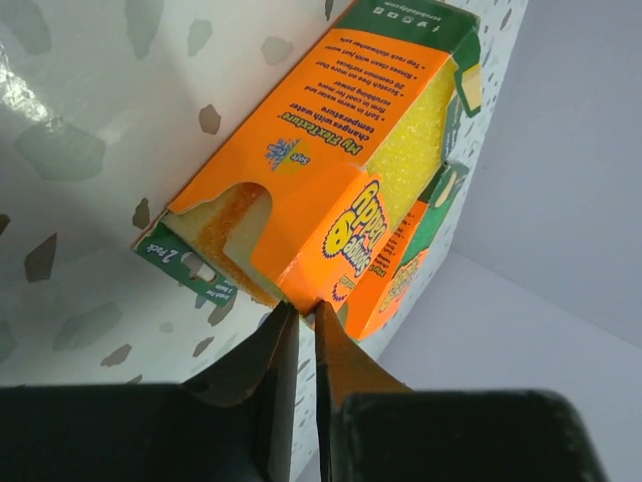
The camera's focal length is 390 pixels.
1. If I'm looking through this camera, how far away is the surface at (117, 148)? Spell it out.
ten centimetres
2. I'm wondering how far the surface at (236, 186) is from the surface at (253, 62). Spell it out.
four centimetres
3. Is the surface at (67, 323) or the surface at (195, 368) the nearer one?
the surface at (67, 323)
